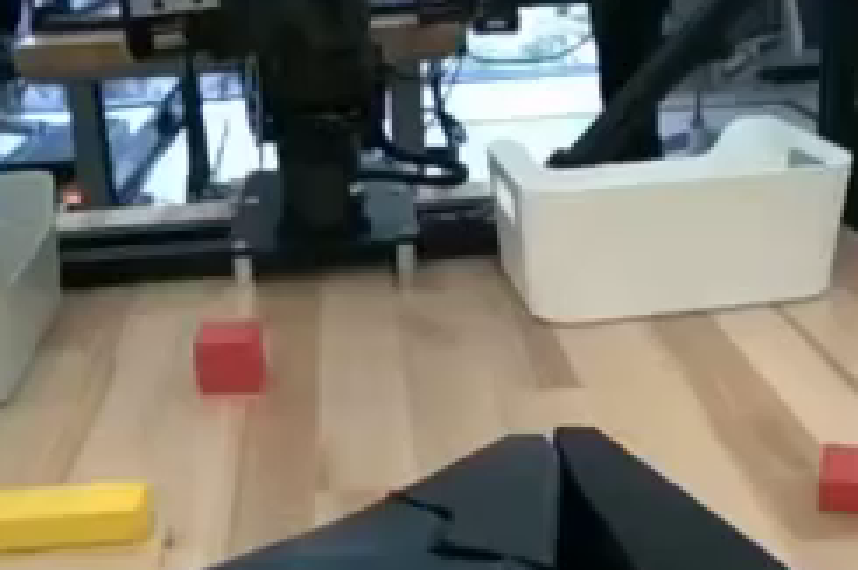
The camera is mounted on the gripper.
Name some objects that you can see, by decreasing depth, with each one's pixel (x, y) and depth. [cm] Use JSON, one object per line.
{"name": "white plastic bin", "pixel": [754, 218], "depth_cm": 63.3}
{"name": "red block", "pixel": [229, 358], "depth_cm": 57.8}

